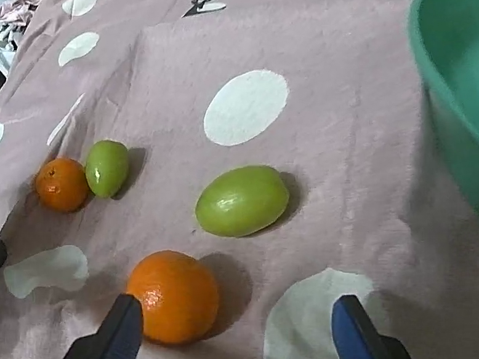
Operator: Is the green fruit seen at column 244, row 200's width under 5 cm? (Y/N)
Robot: Y
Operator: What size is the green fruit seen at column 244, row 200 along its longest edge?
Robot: It's about 5.0 cm long.
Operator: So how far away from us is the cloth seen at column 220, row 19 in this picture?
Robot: About 31.8 cm.
